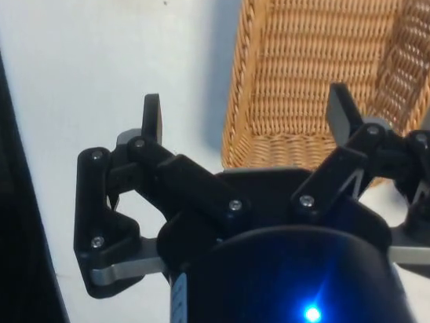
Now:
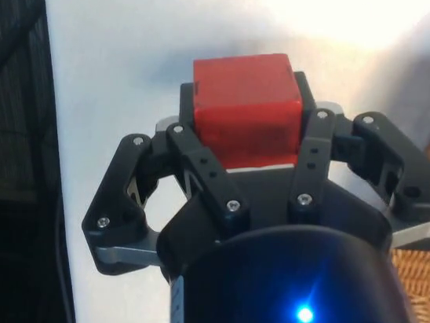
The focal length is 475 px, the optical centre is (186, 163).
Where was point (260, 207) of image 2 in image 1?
moved
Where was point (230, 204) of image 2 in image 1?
moved
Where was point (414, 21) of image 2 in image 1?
out of view
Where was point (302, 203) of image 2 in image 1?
moved
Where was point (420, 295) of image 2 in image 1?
[293, 131]
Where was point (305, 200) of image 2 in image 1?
moved
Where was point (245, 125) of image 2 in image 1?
out of view
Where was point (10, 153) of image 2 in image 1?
out of view
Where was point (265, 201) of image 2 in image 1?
moved
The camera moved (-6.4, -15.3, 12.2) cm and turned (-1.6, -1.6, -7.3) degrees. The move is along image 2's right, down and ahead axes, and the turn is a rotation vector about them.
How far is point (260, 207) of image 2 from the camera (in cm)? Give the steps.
In image 1: it moved, so can't triangulate
Depth ≈ 14.1 cm
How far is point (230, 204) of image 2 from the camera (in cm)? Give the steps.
In image 1: it moved, so can't triangulate
Depth ≈ 13.5 cm
